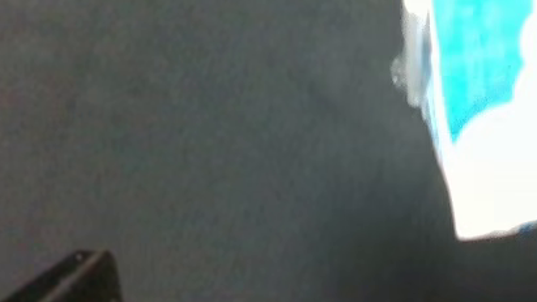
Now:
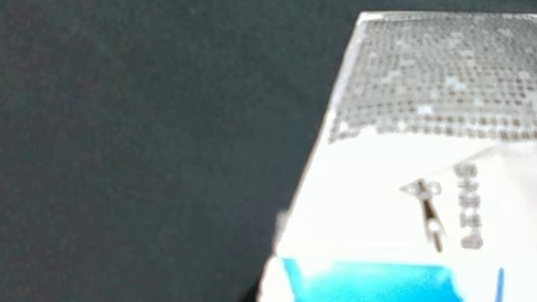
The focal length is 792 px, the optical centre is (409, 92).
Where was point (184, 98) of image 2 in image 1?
[291, 12]
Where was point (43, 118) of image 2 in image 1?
[191, 45]
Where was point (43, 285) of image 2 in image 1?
[204, 180]
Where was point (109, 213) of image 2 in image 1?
[247, 112]
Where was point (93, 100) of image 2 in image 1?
[226, 25]
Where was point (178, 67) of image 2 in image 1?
out of view
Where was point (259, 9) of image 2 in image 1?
out of view
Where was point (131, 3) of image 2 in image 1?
out of view
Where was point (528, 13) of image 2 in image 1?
out of view
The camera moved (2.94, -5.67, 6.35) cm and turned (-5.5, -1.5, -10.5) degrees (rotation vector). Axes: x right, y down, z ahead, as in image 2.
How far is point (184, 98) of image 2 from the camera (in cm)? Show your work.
Same point in image 1: (291, 12)
Lens distortion: small
Corrected for the turn = (291, 12) rotated by (5.5, 1.5, 10.5) degrees = (334, -84)
Parallax in y = -84 - 98 = -182 px
Pixels from centre = -84 - 92 = -176 px
Depth = (focal length * move down - pixels from centre * move ahead) / parallax = (792 * (-5.67) - (-176) * 6.35) / (-182) = (-4490.64 - (-1117.6)) / (-182) = -3373.04 / (-182) = 18.5 cm
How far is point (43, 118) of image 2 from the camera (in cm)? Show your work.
Same point in image 1: (191, 45)
Lens distortion: small
Corrected for the turn = (191, 45) rotated by (5.5, 1.5, 10.5) degrees = (230, -68)
Parallax in x = 230 - 43 = 187 px
Pixels from centre = 230 - 409 = -179 px
Depth = (focal length * move right - pixels from centre * move ahead) / parallax = (792 * 2.94 - (-179) * 6.35) / 187 = (2328.48 - (-1136.65)) / 187 = 3465.13 / 187 = 18.5 cm
